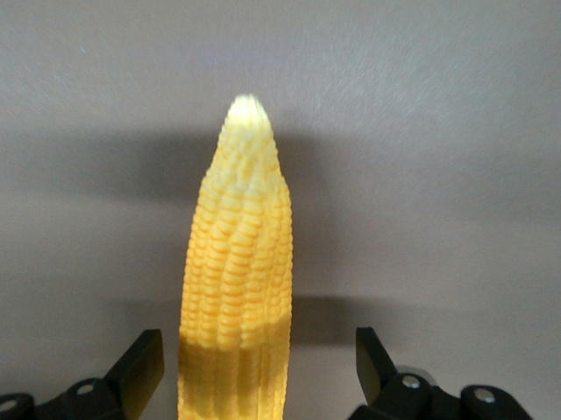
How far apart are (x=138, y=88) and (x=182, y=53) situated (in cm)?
2.4

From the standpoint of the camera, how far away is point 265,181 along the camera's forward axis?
123 millimetres

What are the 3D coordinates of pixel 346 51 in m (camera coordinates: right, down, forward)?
(0.026, -0.066, 0.139)

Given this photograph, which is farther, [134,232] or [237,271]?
[134,232]

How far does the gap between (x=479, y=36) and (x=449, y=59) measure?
0.01 meters

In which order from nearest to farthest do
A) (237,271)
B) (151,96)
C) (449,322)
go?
(237,271)
(151,96)
(449,322)

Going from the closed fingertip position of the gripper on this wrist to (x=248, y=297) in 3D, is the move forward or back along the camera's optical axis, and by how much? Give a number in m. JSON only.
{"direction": "back", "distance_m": 0.038}

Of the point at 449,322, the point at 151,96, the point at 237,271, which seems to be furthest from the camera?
the point at 449,322

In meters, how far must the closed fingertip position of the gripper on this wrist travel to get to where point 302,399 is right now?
0.05

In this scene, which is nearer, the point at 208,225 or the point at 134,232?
the point at 208,225

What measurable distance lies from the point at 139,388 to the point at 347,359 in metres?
0.10

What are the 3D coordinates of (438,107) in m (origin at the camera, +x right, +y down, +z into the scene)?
(0.066, -0.044, 0.143)

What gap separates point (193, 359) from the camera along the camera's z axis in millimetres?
131

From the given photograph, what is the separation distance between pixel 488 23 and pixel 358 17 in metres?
0.05

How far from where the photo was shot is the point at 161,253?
0.16 metres

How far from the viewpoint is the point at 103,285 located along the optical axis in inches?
6.65

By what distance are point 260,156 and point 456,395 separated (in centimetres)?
16.3

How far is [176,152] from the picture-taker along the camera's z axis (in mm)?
152

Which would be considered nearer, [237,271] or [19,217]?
[237,271]

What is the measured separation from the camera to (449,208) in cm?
15.3

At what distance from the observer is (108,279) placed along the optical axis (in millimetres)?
168

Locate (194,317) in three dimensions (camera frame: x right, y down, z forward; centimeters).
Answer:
(-3.4, 4.1, 13.0)

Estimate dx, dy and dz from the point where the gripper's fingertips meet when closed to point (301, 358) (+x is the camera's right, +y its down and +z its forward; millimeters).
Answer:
(20, 16, 11)

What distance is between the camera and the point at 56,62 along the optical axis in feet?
0.47

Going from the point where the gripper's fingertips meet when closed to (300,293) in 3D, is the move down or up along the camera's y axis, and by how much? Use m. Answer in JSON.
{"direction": "up", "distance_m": 0.019}

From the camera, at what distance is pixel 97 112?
0.15m

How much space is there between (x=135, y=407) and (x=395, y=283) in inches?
4.76
